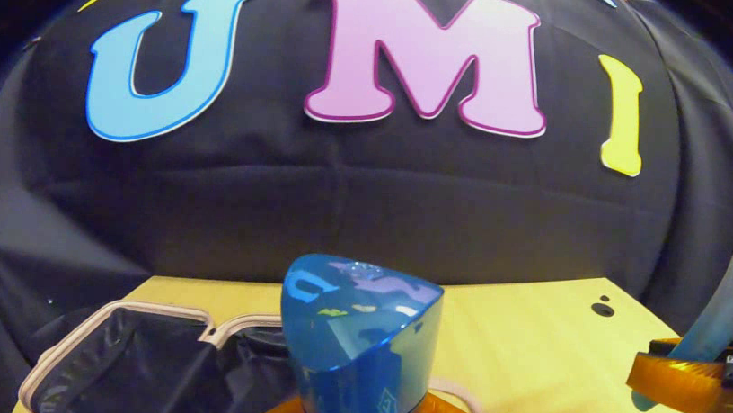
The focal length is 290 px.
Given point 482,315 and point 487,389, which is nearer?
point 487,389

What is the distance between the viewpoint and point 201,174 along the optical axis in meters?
0.387

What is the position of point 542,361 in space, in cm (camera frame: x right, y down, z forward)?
(25.1, 23.2, 29.2)

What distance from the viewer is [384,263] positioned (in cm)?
45.0

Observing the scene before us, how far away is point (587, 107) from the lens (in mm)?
369

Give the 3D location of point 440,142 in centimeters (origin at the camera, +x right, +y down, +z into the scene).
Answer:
(10.3, -10.5, 38.9)

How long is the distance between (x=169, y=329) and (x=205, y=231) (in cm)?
19.2

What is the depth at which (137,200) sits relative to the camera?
394mm

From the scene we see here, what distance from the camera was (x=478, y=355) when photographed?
318 millimetres

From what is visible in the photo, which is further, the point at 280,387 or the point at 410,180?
the point at 410,180

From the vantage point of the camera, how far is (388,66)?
356 millimetres

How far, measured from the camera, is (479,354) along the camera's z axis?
1.048ft

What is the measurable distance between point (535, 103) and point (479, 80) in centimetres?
10.2

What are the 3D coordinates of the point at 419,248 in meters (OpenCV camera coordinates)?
(0.082, 0.073, 0.438)

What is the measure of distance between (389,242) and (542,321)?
301 mm

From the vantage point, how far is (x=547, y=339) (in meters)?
0.334

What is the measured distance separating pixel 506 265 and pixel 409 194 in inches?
9.06

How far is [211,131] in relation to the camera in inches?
14.25

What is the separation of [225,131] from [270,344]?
33.2 cm

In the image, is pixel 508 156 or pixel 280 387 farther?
pixel 508 156

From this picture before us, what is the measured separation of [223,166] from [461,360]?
1.492 ft
